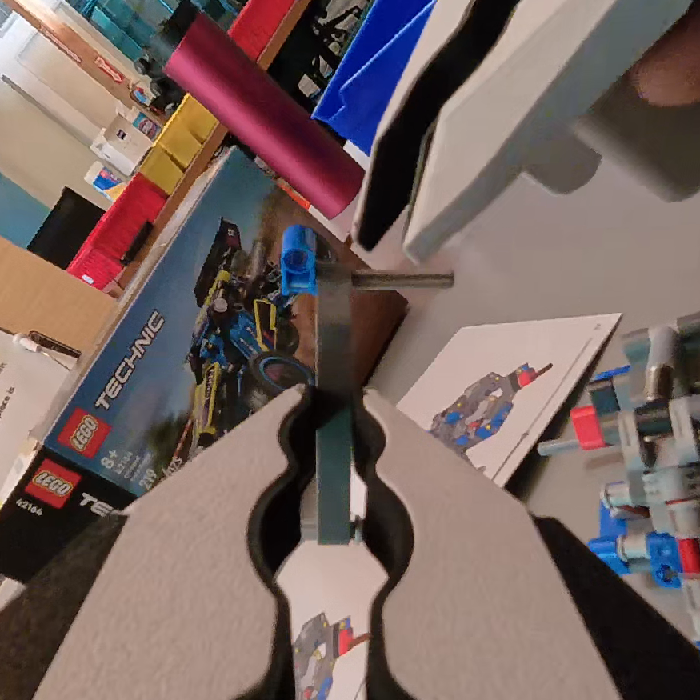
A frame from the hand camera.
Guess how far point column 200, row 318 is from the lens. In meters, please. 0.36
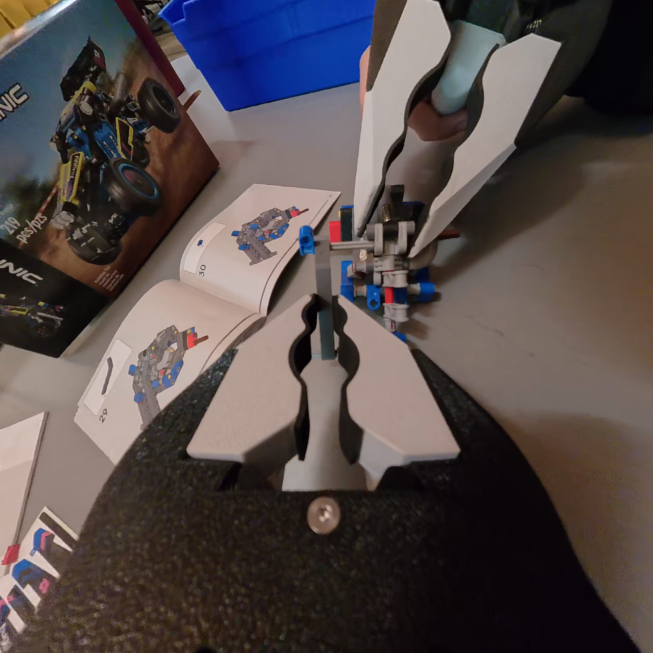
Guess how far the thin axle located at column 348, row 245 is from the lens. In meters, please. 0.15
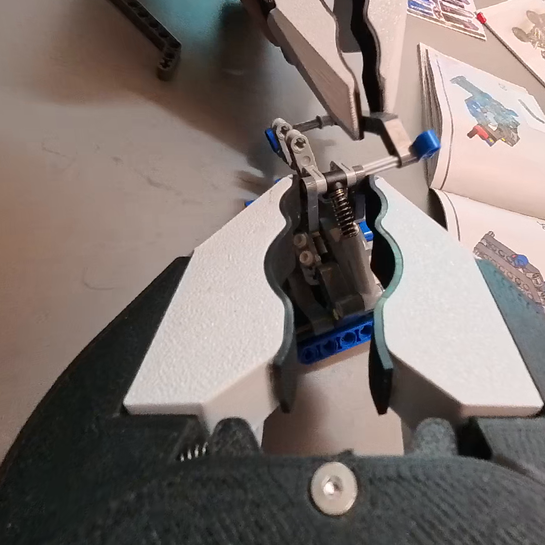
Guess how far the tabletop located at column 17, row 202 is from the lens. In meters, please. 0.17
